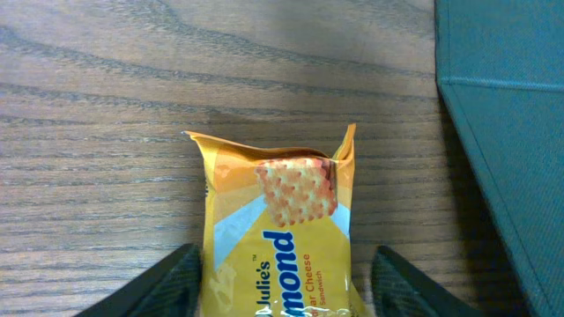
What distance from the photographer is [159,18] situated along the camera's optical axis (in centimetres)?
12.3

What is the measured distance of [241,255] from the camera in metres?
0.082

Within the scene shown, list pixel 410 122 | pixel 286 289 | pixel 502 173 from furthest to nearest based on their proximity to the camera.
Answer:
pixel 410 122 → pixel 502 173 → pixel 286 289

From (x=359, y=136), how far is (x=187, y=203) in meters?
0.077

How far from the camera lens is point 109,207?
0.112 meters

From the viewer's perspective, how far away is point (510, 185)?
10.3cm

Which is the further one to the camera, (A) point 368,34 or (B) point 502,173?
(A) point 368,34

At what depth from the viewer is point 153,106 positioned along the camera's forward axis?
11.8cm

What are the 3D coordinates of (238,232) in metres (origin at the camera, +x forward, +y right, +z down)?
(0.084, -0.013, 0.022)

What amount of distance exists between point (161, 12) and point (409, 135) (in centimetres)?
12.1

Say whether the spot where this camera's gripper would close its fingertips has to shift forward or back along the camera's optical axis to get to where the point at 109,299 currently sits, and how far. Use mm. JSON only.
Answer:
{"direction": "back", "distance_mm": 36}

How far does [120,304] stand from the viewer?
0.057 m

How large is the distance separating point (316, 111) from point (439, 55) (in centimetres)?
6.4

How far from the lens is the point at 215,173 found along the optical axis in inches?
3.46

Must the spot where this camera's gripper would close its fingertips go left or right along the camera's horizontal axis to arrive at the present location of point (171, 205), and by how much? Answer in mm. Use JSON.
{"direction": "left", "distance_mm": 44}

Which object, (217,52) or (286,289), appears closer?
(286,289)

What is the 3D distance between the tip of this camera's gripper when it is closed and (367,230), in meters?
0.042

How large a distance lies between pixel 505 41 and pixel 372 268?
0.126 m

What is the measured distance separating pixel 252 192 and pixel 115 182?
2.51 inches

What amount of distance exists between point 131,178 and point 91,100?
37 millimetres

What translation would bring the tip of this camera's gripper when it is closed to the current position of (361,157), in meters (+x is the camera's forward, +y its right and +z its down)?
(0.027, 0.034, -0.034)

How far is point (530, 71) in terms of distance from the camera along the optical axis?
13.3 cm

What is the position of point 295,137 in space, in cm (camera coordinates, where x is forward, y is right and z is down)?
(12.1, 0.5, -0.9)

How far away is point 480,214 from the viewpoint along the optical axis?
123 mm

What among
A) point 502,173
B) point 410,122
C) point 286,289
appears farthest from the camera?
point 410,122

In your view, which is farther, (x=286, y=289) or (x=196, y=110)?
(x=196, y=110)

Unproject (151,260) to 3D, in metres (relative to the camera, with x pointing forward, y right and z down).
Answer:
(0.110, -0.052, 0.039)
